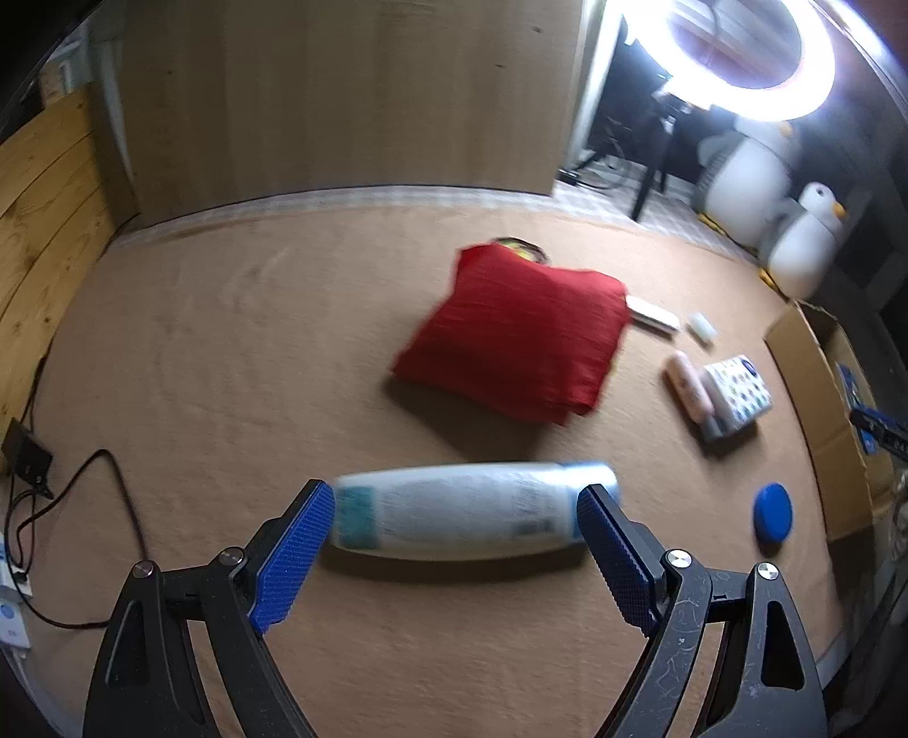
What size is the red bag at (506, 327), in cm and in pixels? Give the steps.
True size ≈ 10.0 cm
Endpoints: (441, 305), (610, 364)
Size in the image = √((610 − 441)² + (364 − 305)²) = 179 px
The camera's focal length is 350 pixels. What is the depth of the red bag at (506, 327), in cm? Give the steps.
Depth = focal length × true size ÷ size in the image = 350 × 10.0 ÷ 179 = 19.6 cm
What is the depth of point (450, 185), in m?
0.35
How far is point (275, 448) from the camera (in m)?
0.18
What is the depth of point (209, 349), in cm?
21.2
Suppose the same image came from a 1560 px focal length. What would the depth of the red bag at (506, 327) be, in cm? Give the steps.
Depth = focal length × true size ÷ size in the image = 1560 × 10.0 ÷ 179 = 87.2 cm
